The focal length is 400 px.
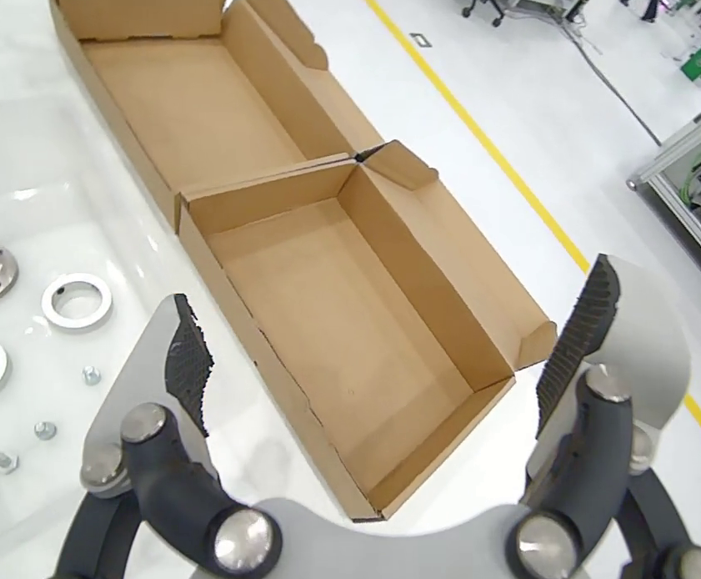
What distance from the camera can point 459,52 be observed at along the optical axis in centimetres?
251.6

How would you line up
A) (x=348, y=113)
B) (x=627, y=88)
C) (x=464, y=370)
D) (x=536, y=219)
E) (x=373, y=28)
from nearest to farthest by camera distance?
(x=464, y=370), (x=348, y=113), (x=536, y=219), (x=373, y=28), (x=627, y=88)

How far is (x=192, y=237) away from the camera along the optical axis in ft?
1.221

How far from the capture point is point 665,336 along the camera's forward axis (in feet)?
0.257

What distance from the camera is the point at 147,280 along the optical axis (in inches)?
15.74

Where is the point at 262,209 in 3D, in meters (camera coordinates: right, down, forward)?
(-0.103, -0.089, 0.465)

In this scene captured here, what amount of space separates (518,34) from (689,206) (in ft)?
6.445

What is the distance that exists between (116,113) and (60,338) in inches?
8.46

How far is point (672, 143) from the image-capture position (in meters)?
2.457

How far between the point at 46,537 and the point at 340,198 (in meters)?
0.422

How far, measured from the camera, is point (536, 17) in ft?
11.487

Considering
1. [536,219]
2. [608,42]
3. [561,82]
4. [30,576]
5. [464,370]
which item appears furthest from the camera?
[608,42]

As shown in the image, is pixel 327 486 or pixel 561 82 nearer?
pixel 327 486

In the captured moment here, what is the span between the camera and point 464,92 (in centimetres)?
230.6

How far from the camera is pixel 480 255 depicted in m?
0.642

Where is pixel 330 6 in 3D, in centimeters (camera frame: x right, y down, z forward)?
(-13.2, -156.2, 214.6)

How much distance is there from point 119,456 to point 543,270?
1984 millimetres

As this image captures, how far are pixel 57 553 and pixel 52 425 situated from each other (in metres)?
0.088

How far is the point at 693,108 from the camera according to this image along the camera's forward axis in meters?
4.039

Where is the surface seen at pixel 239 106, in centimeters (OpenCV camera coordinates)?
(-15.3, -24.6, 54.9)

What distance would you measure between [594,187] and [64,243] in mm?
2792

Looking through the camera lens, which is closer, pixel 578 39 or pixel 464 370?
pixel 464 370

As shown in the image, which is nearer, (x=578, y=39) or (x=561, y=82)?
(x=561, y=82)
